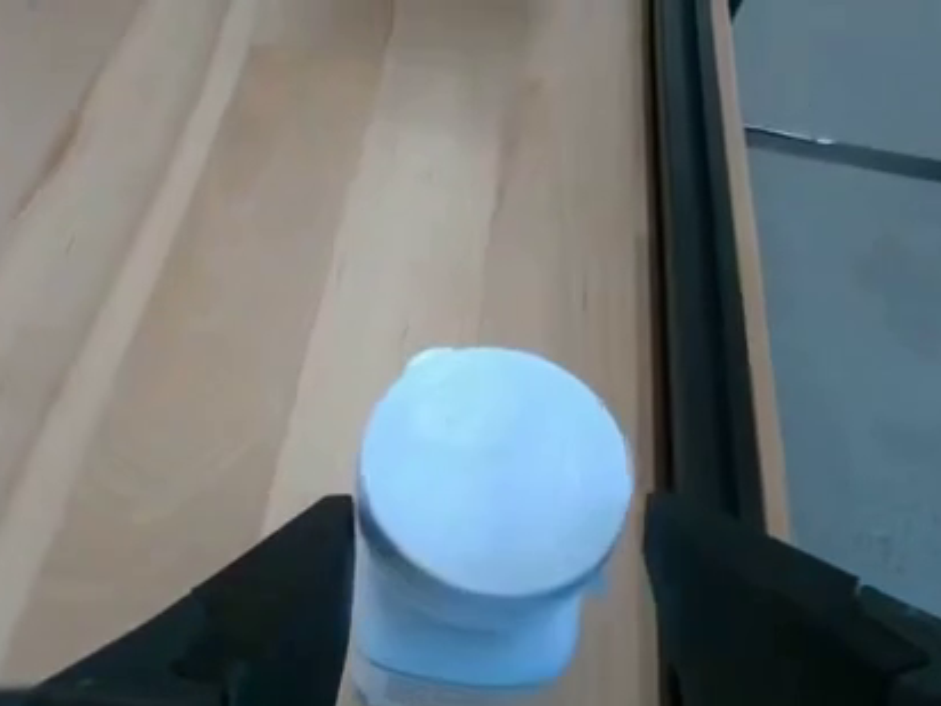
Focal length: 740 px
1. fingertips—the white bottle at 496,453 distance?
It's 0.012 m.
